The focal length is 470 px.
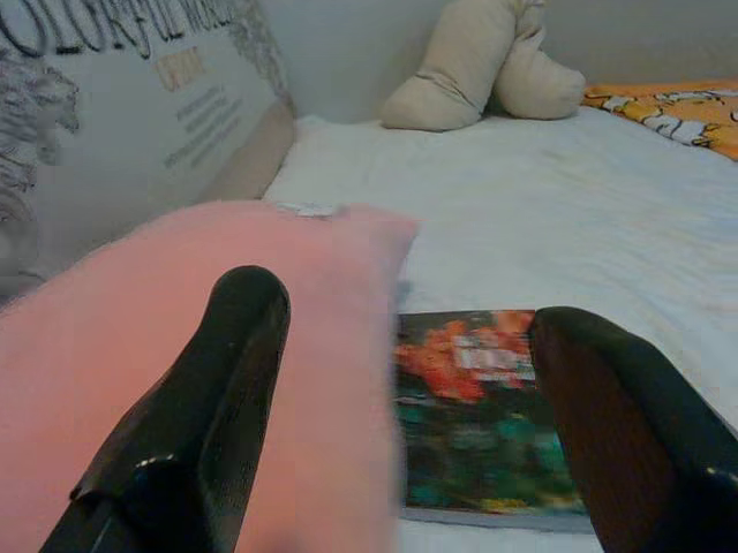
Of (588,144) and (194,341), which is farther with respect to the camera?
(588,144)

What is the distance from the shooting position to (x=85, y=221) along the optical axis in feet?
1.319

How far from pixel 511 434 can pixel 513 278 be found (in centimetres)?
22.8

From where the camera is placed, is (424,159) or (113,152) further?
(424,159)

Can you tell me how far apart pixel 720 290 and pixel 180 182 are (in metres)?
0.608

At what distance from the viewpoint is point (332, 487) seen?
7.38 inches

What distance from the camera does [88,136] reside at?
1.395ft

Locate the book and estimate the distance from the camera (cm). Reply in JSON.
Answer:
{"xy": [479, 403], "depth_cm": 34.3}

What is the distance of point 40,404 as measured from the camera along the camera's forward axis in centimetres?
18.7

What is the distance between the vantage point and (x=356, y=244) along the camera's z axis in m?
0.339

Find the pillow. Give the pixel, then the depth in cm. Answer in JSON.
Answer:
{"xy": [140, 334], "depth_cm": 22.0}

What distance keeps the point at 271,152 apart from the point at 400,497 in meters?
0.773

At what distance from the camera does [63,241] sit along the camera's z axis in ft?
1.224

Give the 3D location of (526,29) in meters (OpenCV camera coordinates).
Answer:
(0.348, -0.563, 1.057)

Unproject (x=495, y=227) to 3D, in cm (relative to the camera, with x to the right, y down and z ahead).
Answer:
(16.3, -6.7, 62.8)

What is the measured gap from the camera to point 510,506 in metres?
0.279

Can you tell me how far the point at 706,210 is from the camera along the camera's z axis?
0.640 metres

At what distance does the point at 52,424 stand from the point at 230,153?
639mm

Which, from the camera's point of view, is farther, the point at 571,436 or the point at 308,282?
the point at 308,282
